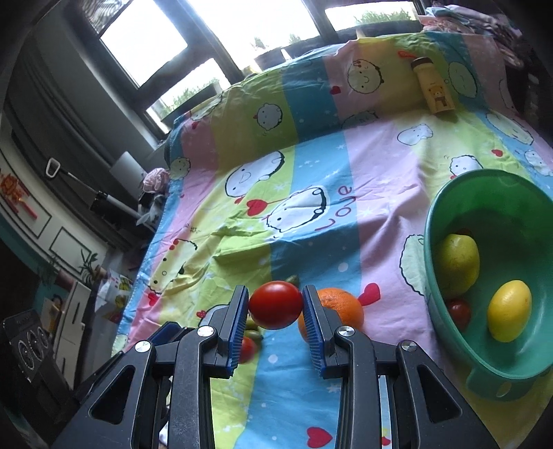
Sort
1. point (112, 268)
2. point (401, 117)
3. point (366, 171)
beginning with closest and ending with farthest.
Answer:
point (366, 171) < point (401, 117) < point (112, 268)

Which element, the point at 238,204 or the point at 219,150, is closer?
the point at 238,204

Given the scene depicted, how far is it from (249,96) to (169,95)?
3.203 feet

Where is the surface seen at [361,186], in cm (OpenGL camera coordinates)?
(13.3, 7.7, -30.4)

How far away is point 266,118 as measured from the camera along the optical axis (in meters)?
0.512

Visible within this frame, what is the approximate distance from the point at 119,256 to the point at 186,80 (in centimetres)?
178.5

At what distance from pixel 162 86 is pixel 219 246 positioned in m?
1.243

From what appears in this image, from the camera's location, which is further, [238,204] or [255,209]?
[238,204]

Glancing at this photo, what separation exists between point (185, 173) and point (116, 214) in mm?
918

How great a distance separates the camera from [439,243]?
6.23 inches

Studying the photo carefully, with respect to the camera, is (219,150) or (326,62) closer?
(326,62)

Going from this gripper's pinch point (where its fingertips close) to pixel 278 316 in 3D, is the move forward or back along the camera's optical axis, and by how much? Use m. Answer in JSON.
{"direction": "back", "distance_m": 0.020}

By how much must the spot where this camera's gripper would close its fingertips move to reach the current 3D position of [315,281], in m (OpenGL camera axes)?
(0.049, -0.019, -0.127)

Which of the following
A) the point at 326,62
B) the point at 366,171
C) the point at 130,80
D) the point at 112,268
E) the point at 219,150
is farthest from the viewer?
the point at 112,268

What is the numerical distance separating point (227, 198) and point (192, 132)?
29.9 centimetres

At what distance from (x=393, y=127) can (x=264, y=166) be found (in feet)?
0.989

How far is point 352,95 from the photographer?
0.402 metres

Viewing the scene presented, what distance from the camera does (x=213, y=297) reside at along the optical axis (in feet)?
0.957

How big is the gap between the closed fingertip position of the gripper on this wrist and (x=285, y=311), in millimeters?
20

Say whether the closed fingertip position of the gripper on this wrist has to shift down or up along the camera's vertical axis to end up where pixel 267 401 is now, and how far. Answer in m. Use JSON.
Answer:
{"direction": "down", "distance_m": 0.144}

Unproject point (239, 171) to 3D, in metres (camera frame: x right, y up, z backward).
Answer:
(-0.093, 0.171, -0.535)

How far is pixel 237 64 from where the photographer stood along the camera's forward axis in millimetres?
886

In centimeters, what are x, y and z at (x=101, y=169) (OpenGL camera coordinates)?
(-115.4, 44.5, -101.8)

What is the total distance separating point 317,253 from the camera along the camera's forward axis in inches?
10.31

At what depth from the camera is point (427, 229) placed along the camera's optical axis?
138mm

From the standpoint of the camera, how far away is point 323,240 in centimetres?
25.8

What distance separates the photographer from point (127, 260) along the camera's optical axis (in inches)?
63.15
